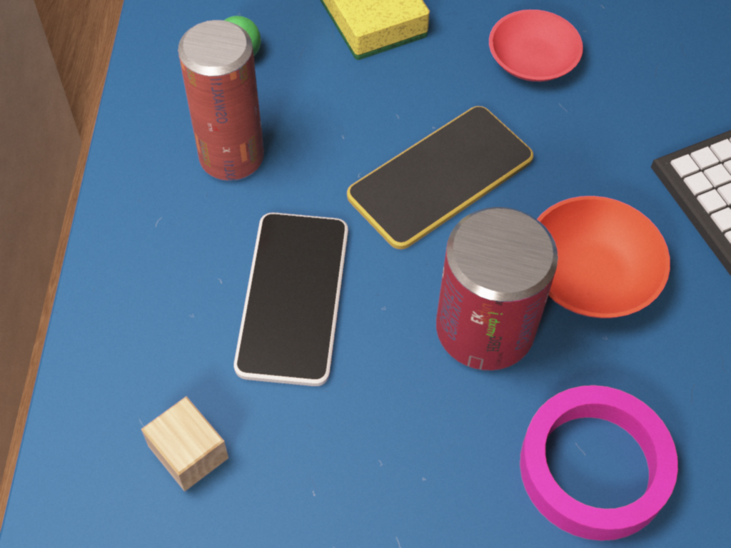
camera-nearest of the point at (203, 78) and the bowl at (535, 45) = The point at (203, 78)
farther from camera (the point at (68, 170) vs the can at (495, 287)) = The point at (68, 170)
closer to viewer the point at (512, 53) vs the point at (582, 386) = The point at (582, 386)
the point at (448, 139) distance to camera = 89.5 centimeters
